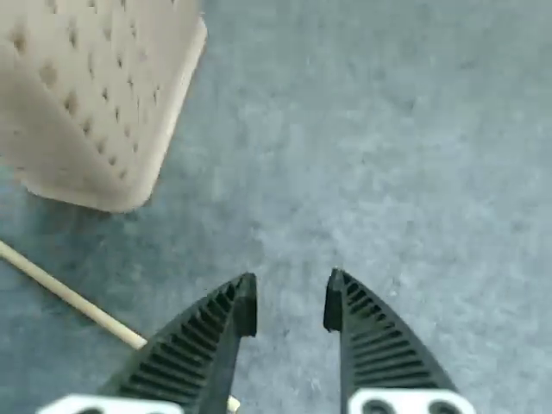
What is the distance between the camera and the chopstick at [69, 298]? No need to be exact. If it isn't there, say N/A.
20 cm

